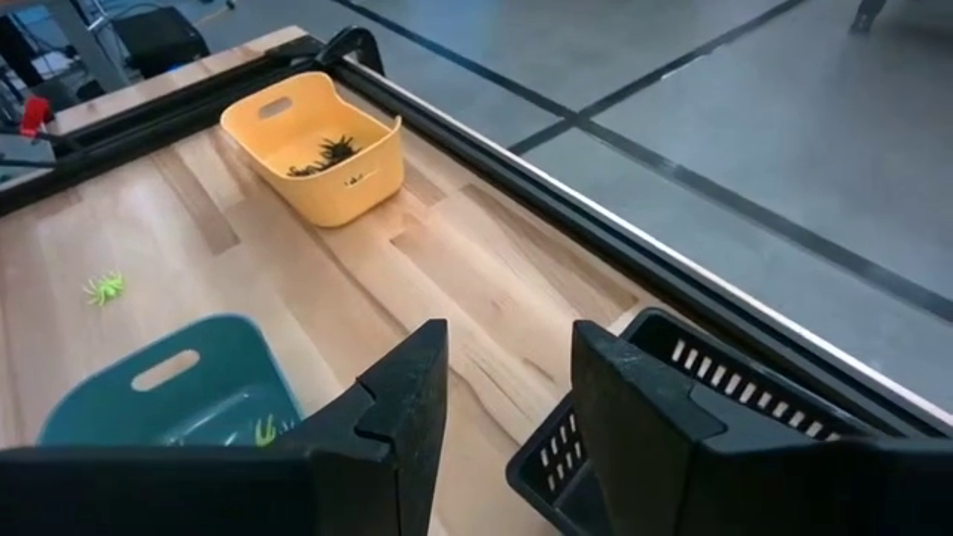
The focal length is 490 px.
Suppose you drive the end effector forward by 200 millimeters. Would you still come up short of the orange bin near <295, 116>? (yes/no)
Yes
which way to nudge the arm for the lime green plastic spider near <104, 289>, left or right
left
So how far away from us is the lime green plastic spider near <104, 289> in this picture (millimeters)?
363
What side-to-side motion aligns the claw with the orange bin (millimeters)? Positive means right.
-177
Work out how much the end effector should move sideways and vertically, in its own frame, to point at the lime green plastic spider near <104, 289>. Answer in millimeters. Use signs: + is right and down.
(-290, 90)
